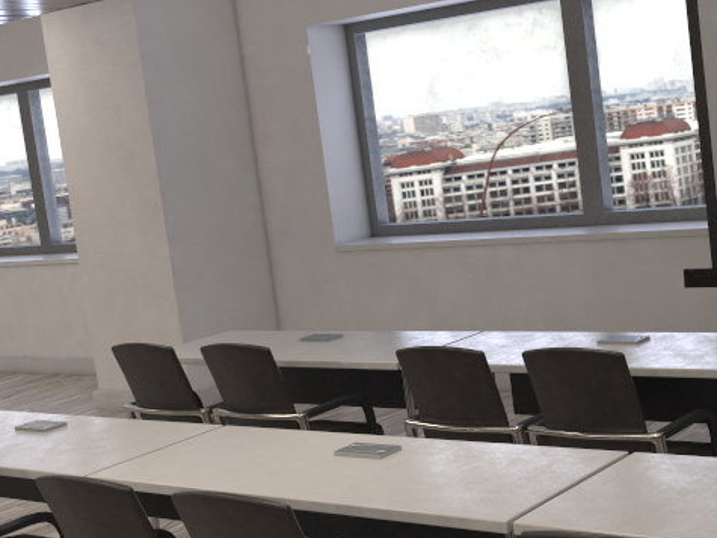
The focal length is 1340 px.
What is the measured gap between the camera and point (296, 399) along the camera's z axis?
6319 millimetres

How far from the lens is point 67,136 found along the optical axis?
352 inches

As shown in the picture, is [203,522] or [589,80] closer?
[203,522]

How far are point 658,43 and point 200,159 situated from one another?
303 cm

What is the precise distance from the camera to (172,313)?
8557mm

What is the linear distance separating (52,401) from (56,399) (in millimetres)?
46

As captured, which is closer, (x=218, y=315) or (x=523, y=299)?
(x=523, y=299)

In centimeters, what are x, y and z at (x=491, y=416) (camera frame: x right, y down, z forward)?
(45, 50, 451)

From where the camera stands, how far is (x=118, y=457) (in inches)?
166

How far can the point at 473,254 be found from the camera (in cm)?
805

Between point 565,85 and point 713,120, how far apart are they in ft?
5.91

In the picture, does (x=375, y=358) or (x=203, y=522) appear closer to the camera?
(x=203, y=522)

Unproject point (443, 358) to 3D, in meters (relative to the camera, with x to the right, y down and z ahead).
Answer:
(0.29, 0.30, 4.50)

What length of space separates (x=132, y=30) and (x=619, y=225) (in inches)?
127

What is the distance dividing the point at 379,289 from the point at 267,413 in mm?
3428

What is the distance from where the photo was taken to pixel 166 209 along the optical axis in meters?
8.48

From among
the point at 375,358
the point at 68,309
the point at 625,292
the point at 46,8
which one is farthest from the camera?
the point at 68,309

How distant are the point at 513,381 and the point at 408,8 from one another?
3.35m

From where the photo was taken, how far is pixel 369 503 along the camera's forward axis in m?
3.32

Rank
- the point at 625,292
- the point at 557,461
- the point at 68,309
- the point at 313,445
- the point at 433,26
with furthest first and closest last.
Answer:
the point at 68,309 > the point at 433,26 > the point at 625,292 > the point at 313,445 > the point at 557,461

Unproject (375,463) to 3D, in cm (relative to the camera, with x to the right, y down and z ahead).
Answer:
(5, 54, 370)

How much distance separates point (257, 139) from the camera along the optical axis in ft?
29.7

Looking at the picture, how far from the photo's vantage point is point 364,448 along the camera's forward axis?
3.84 m
